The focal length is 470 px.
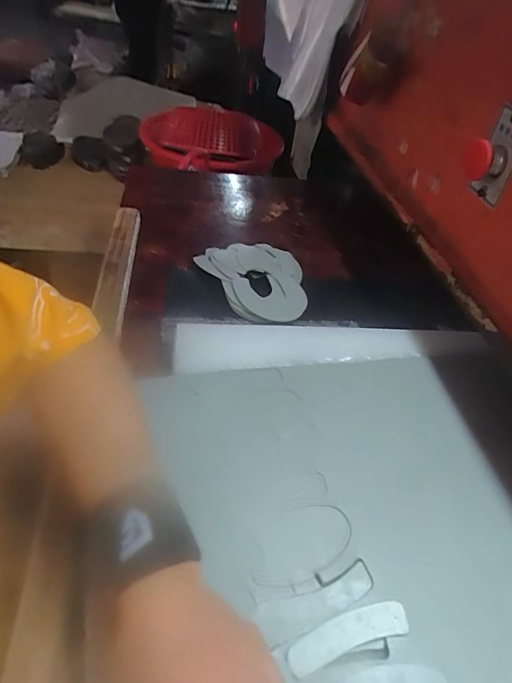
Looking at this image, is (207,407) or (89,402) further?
(207,407)

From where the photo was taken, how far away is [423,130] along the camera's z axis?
0.630 m

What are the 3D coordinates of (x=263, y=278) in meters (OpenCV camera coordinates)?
(0.011, -0.090, 0.677)

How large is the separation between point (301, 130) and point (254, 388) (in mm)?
734

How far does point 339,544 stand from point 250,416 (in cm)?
13.6

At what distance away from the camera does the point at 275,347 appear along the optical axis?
1.705 feet

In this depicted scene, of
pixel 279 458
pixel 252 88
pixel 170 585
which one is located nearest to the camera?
pixel 170 585

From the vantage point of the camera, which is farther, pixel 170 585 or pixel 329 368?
pixel 329 368

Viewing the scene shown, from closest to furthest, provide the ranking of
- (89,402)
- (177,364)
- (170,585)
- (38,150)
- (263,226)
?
(170,585)
(89,402)
(177,364)
(263,226)
(38,150)

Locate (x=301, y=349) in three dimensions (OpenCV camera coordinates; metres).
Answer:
(0.051, 0.009, 0.522)

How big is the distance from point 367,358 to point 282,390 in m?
0.115

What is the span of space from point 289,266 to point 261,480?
386mm

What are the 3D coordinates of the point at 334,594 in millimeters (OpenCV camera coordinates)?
(54, 176, 328)

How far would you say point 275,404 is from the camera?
45.7cm

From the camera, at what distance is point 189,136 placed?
1302mm

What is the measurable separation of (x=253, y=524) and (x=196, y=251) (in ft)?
1.540

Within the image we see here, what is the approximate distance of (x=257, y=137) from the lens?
1.274 m

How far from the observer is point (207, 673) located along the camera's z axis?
0.762 ft

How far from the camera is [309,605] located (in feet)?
1.056

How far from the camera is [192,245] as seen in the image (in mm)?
741

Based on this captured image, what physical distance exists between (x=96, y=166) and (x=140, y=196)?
63.6 cm

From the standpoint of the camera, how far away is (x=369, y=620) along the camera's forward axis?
314mm

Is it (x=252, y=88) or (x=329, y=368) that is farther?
(x=252, y=88)
